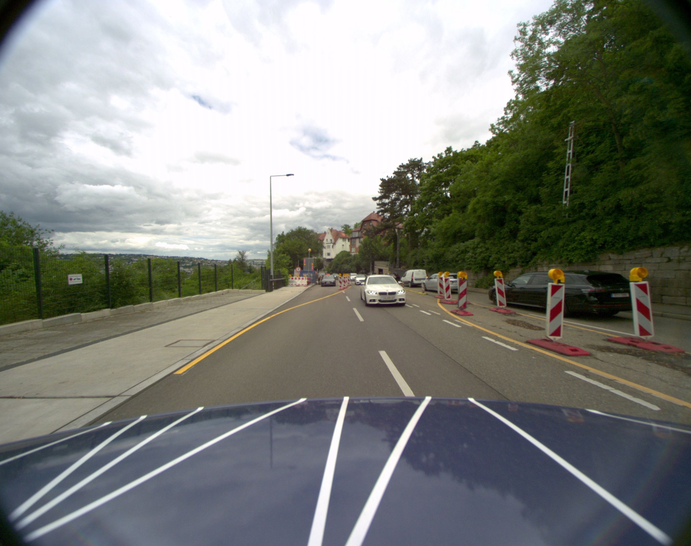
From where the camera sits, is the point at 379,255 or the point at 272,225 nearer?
the point at 272,225

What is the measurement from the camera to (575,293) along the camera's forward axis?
14.8 ft

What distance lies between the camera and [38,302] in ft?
21.9

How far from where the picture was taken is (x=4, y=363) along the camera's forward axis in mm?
4565

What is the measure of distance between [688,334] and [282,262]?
1244 inches

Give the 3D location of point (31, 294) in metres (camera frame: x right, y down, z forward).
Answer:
(-8.89, 0.52, 6.85)

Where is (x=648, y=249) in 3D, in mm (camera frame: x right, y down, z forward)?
(11063, -958, 8906)

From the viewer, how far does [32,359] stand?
4.72m

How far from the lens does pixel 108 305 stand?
8665mm

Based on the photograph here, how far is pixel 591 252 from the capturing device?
10750 mm

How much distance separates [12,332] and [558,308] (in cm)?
1248

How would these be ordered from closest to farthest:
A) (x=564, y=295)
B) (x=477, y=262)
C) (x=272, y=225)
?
(x=564, y=295), (x=477, y=262), (x=272, y=225)

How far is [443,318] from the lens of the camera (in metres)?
8.49

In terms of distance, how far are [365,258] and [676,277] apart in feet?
215

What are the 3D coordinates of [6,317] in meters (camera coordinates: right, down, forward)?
(-8.92, 1.10, 6.37)

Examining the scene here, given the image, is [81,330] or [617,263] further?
[617,263]

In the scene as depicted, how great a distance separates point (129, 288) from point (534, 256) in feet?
69.5

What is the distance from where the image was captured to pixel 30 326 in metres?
6.48

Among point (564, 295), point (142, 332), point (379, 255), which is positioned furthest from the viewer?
point (379, 255)

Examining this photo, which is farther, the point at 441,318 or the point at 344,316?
the point at 344,316

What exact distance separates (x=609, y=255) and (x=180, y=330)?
643 inches

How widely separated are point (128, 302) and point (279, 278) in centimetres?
1372

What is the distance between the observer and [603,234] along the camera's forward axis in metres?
10.3
